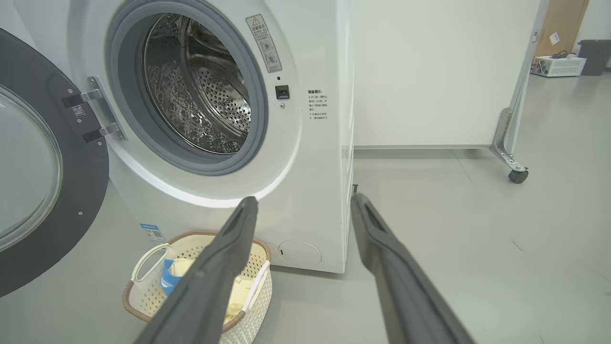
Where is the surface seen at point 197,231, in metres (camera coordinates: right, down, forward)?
(-0.263, 0.151, 0.579)

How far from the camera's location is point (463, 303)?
501mm

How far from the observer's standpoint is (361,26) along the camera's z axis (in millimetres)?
800

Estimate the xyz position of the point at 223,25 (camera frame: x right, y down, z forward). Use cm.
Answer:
(-11.9, -21.2, 34.2)

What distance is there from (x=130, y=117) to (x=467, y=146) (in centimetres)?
112.7

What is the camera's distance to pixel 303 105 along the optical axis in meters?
0.363

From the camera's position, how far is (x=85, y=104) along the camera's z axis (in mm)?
430

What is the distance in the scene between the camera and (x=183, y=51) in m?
0.608

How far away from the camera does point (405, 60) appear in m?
0.831

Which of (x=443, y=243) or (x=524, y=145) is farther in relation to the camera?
(x=524, y=145)

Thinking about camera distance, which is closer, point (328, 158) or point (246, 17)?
point (246, 17)

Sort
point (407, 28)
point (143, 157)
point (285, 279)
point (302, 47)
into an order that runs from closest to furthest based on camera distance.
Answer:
point (302, 47)
point (143, 157)
point (285, 279)
point (407, 28)

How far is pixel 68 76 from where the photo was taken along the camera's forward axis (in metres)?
0.429

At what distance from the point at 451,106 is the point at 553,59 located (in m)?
1.902

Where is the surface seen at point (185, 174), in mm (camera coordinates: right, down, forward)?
(-266, 8, 529)

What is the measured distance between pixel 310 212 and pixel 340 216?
59mm

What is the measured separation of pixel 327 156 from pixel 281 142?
8.7 centimetres

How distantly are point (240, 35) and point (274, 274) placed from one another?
0.541 meters

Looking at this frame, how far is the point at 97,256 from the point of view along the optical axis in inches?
29.37

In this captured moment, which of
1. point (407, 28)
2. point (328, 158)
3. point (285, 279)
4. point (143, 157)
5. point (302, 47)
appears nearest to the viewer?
point (302, 47)

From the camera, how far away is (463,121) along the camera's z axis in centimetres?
90.7

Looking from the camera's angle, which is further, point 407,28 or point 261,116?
point 407,28

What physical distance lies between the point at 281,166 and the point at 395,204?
0.510m
